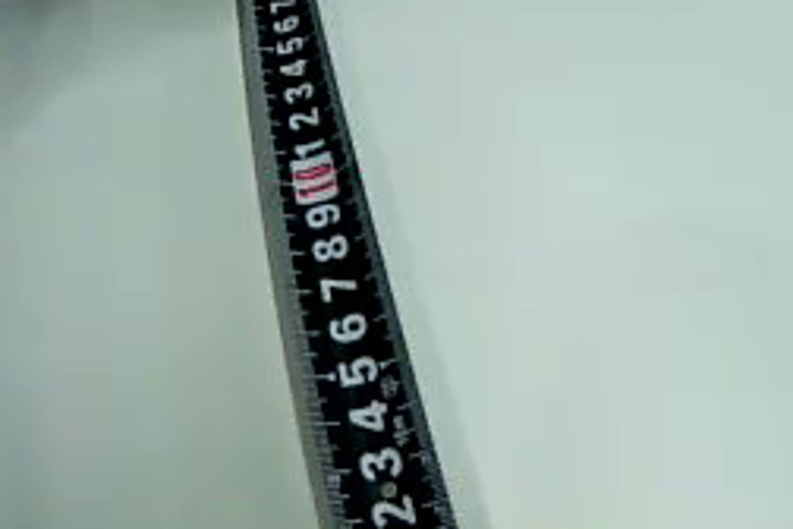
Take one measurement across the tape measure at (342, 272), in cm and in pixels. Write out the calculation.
Physical span ≈ 2.5 cm
Endpoints: (279, 290), (382, 262)
Span in pixels = √((382 − 279)² + (290 − 262)²) = 107 px
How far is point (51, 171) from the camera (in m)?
0.185
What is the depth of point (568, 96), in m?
0.181
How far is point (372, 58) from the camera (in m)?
0.193
